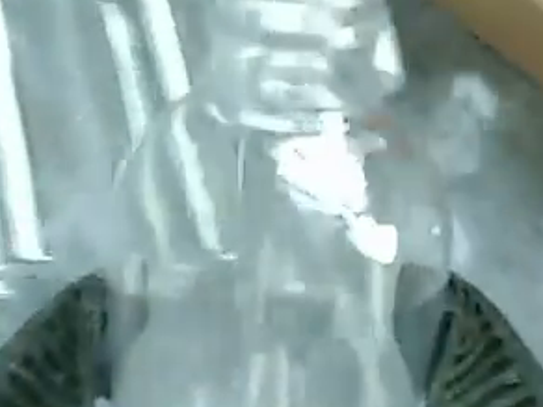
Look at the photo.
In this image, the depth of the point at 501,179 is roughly 0.233 meters.
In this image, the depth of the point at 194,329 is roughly 0.122 meters.
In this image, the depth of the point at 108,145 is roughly 0.233 meters.
